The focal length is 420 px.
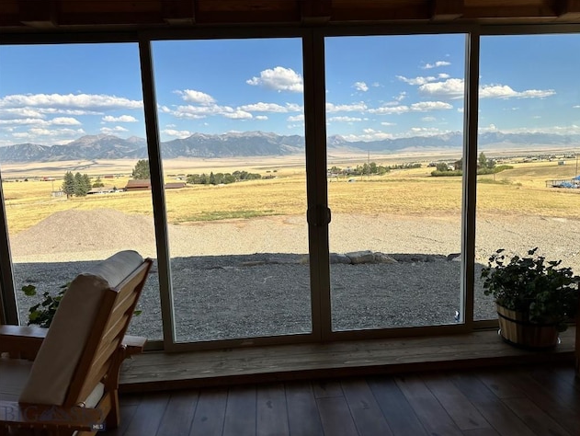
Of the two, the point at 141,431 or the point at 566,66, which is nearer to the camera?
the point at 141,431

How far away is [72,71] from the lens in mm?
2833

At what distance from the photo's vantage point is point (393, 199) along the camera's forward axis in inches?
122

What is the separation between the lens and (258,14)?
271cm

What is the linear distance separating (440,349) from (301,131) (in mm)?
1833

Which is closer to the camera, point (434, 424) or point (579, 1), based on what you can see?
point (434, 424)

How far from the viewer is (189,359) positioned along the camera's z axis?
9.67 ft

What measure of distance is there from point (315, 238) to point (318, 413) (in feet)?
3.86

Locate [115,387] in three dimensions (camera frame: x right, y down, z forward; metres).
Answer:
(-0.94, 0.92, 2.25)

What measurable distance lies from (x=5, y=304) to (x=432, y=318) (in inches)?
125

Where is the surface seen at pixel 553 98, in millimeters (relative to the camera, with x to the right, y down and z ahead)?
(1975, -891, 3103)

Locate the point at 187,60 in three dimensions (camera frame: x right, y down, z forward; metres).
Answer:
(-0.70, -1.08, 2.84)

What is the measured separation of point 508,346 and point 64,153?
3415mm

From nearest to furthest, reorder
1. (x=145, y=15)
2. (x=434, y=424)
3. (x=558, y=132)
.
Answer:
(x=434, y=424)
(x=145, y=15)
(x=558, y=132)

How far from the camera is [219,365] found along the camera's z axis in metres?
2.83

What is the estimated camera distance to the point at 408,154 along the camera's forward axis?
3.03 m

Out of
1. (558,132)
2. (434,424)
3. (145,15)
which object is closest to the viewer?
(434,424)

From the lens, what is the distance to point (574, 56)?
3083mm

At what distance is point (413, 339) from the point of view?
3.13m

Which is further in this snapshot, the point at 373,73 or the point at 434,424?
the point at 373,73

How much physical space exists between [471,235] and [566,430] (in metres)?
1.37

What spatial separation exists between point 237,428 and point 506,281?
2039 millimetres

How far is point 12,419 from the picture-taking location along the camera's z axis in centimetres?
153
